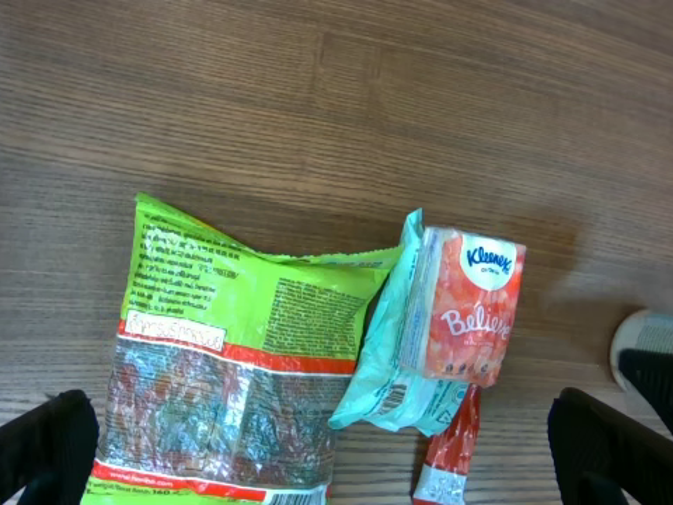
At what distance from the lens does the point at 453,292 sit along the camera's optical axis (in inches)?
8.60

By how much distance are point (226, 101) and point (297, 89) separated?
0.042m

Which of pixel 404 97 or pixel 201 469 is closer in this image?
pixel 201 469

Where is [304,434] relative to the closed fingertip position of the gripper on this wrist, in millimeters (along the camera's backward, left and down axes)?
(-148, 14, 63)

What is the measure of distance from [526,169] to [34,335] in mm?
310

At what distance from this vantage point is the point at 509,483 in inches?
12.49

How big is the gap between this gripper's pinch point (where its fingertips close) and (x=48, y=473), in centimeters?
5.1

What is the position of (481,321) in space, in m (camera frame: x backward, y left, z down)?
(-0.221, -0.070, 0.033)

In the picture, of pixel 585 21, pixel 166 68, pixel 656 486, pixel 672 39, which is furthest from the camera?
pixel 672 39

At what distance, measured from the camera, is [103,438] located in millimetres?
226

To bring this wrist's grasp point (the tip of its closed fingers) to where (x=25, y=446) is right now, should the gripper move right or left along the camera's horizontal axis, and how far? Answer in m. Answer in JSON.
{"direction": "left", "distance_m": 0.047}

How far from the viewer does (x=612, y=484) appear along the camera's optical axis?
0.259ft

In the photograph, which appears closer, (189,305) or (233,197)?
(189,305)

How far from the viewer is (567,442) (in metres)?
0.090

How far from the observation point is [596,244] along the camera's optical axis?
0.329 metres

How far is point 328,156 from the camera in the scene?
269 mm

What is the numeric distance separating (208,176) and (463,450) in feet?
0.745

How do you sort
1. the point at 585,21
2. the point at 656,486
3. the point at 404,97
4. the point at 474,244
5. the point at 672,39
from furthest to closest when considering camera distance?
the point at 672,39
the point at 585,21
the point at 404,97
the point at 474,244
the point at 656,486

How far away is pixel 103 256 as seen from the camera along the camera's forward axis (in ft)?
0.771

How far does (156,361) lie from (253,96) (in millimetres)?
152

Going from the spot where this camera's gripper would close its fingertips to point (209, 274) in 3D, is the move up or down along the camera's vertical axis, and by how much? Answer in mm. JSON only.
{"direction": "up", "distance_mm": 23}

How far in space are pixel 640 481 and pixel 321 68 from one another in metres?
0.248

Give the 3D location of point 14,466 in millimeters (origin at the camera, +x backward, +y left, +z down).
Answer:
(-70, 51, 34)

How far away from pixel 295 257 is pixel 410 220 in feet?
0.215

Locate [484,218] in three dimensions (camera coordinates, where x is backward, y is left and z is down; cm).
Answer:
(-30.1, -9.7, -2.3)

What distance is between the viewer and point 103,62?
0.758ft

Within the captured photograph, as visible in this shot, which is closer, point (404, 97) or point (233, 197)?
point (233, 197)
